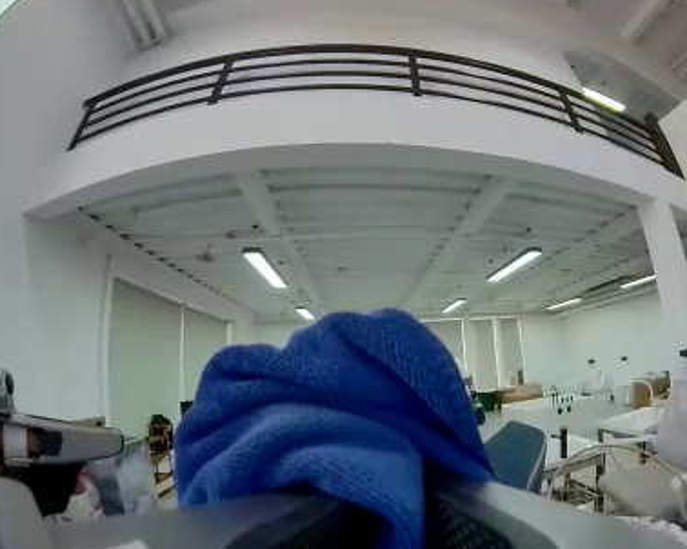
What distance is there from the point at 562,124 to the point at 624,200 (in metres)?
0.873

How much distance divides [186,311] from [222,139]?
3.692m

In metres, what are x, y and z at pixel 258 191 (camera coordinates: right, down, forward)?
(-0.676, -0.664, 2.241)

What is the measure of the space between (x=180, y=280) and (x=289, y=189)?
2791mm

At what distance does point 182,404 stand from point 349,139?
3.931 meters

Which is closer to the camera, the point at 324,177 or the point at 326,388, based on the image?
the point at 326,388

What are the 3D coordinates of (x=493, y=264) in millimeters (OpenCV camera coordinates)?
(2314, -232, 3926)

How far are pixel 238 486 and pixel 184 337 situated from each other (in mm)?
5118

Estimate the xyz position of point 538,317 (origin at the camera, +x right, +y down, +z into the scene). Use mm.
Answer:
(4301, 795, 5073)

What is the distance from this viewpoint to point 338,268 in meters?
4.197

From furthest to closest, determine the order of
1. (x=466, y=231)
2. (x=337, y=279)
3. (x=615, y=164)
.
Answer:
(x=337, y=279) → (x=466, y=231) → (x=615, y=164)

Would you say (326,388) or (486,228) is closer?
(326,388)

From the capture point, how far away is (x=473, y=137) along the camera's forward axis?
1.615m

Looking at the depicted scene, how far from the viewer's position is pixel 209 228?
2.966m

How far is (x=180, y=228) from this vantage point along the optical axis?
9.537ft

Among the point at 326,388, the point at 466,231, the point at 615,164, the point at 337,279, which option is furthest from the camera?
the point at 337,279

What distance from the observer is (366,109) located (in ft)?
5.545

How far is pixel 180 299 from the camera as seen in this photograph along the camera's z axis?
4.192 m

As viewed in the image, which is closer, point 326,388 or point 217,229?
point 326,388

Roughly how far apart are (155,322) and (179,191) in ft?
7.758

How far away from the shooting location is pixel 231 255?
11.943 feet

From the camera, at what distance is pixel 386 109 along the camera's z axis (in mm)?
1688

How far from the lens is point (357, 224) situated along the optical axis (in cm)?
299.3
